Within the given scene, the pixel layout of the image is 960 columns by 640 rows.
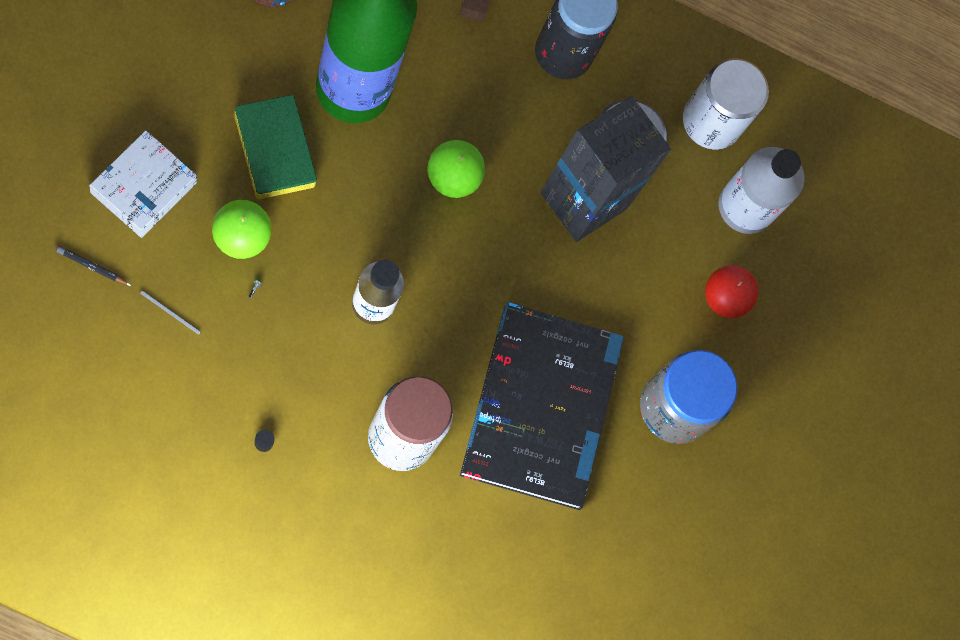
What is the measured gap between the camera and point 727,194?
2.228m

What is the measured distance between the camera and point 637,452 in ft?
7.116

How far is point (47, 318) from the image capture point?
6.892 feet

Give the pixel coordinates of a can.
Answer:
(725, 103)

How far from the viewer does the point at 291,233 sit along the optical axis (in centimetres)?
217.0

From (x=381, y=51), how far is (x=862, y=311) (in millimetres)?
660

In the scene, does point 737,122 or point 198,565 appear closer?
point 198,565

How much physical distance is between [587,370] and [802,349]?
26.3cm

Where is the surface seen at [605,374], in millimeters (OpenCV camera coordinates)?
(141, 61, 2168)

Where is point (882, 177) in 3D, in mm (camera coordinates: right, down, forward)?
(482, -171, 2307)

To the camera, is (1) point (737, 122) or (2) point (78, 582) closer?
(2) point (78, 582)

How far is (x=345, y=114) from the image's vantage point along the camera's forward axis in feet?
7.196

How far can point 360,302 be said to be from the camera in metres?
2.106

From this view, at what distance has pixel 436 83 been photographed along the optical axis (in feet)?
7.368

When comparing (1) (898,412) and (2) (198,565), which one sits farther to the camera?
(1) (898,412)

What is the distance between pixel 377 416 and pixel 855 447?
0.572 m

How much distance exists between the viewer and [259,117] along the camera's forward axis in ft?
7.132

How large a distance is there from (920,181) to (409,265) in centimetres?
63.2
